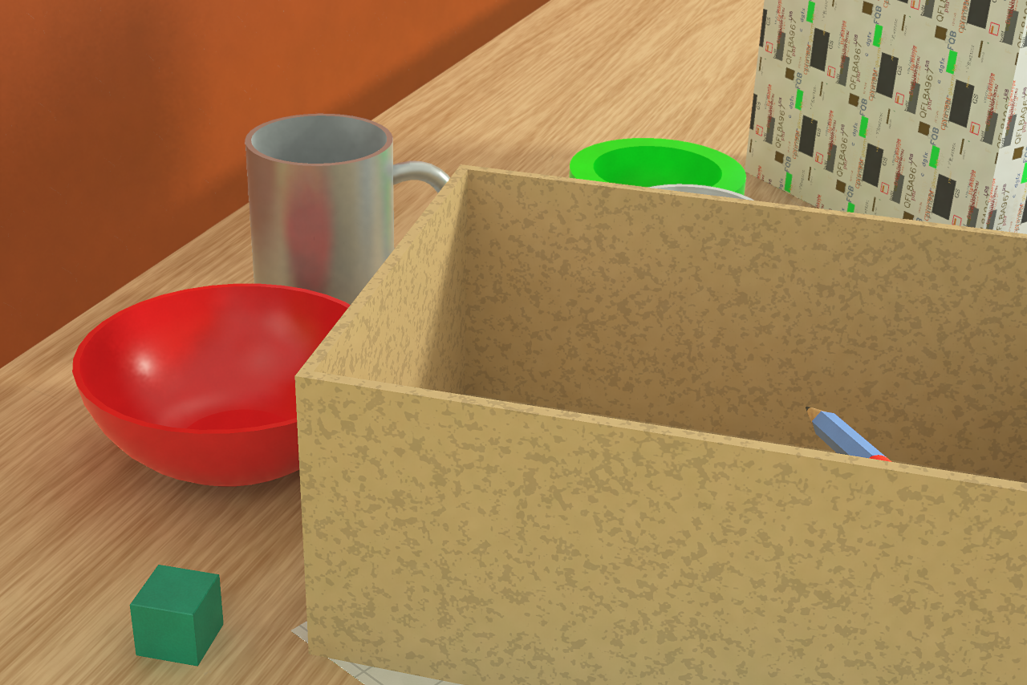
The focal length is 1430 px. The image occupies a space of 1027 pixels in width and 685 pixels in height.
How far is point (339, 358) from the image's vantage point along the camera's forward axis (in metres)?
0.507

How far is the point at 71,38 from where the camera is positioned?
872mm

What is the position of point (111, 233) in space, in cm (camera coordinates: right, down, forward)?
(-26.7, -7.2, 95.1)

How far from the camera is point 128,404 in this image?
2.146ft

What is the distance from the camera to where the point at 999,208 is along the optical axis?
0.814 meters

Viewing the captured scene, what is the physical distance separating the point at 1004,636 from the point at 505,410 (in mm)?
175

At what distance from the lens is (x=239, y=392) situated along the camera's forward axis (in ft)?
2.257

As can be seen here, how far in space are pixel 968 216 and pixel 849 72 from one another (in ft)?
0.389

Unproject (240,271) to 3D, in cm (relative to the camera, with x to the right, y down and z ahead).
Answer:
(-15.6, -4.1, 81.8)

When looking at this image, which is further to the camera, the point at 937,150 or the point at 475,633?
the point at 937,150

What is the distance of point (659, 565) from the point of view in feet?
1.566

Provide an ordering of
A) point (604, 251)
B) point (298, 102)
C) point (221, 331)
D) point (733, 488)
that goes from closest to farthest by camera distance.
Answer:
point (733, 488), point (604, 251), point (221, 331), point (298, 102)

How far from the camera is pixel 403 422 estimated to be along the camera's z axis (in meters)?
0.476

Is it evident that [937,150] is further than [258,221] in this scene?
Yes

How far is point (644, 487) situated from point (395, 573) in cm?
10.0

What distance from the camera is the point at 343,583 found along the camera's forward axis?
51.6 centimetres

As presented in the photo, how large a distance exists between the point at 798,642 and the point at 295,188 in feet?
1.113

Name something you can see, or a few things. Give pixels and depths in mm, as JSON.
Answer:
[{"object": "block", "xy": [176, 614], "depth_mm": 518}]
